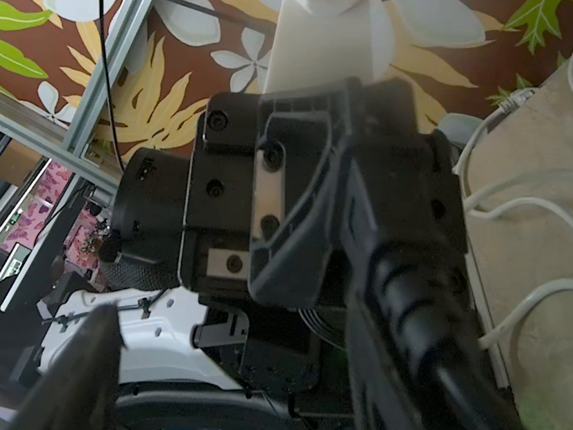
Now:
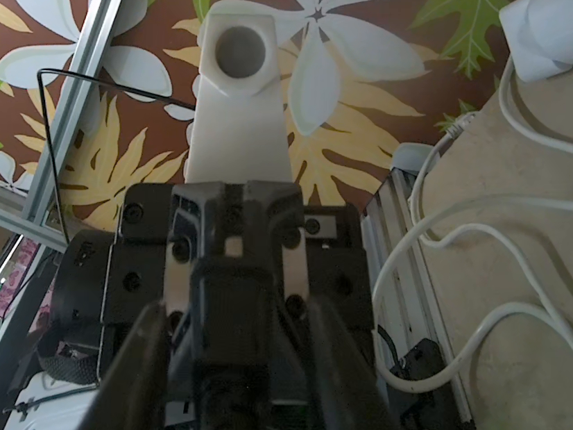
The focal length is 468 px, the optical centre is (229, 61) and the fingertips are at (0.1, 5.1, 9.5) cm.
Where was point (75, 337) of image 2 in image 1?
[133, 249]
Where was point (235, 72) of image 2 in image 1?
out of view
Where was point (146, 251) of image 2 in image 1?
[229, 160]
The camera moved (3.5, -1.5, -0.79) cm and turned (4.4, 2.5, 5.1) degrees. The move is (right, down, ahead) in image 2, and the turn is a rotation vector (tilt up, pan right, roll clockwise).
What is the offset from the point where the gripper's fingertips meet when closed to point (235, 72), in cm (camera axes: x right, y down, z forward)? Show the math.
Match in image 1: out of view, so can't triangulate
Depth ≈ 21.0 cm
Right of the camera = (x - centre x) × depth / focal length = (235 - 229) × 21.0 / 468 = 0.3 cm
Down from the camera = (y - centre y) × depth / focal length = (72 - 61) × 21.0 / 468 = 0.5 cm
From the fingertips = (right, down, depth) - fingertips = (0.3, 0.5, 21.0) - (0.1, 5.1, 9.5) = (0.2, -4.6, 11.5) cm
If I closed now, would that point be between the fingertips? no
